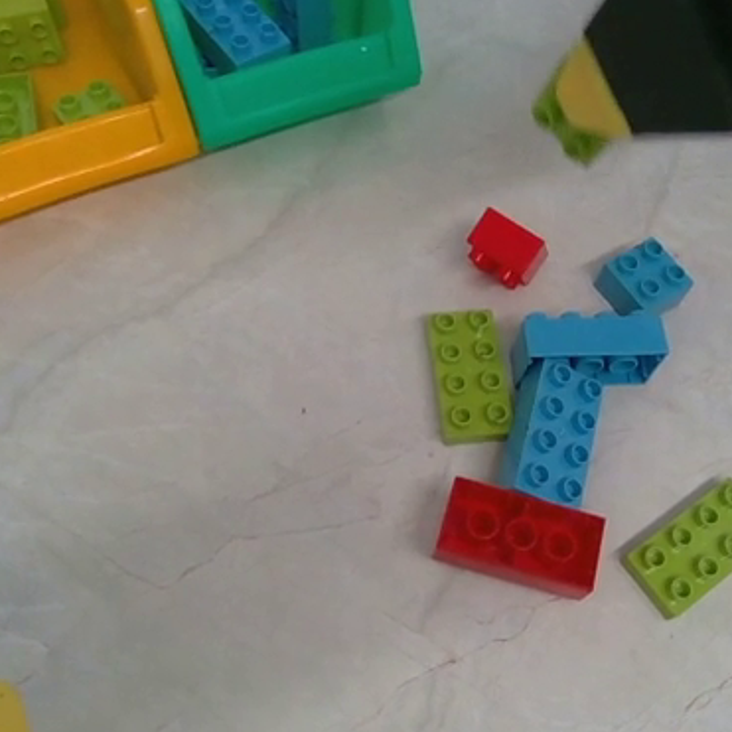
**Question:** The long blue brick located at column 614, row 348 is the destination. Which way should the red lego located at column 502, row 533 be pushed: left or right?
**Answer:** right

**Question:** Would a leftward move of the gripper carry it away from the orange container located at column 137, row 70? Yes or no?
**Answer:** no

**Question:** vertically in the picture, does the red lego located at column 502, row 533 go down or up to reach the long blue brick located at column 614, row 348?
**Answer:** up

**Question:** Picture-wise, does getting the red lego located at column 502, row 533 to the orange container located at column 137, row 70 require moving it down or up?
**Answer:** up

